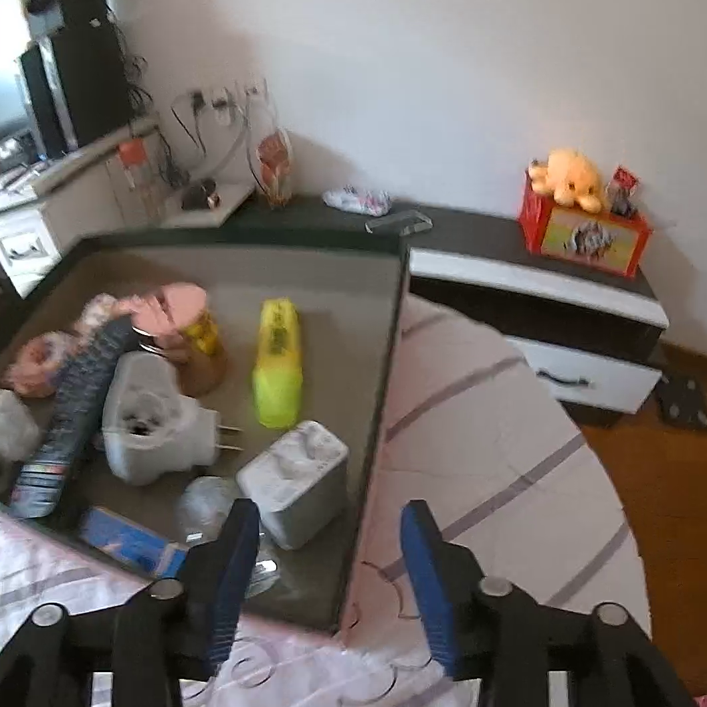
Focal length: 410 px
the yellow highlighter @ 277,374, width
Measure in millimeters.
26 mm
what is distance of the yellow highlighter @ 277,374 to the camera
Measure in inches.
8.9 in
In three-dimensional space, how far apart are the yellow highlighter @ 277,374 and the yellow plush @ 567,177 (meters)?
0.917 m
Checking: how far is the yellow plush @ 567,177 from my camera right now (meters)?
0.720 m
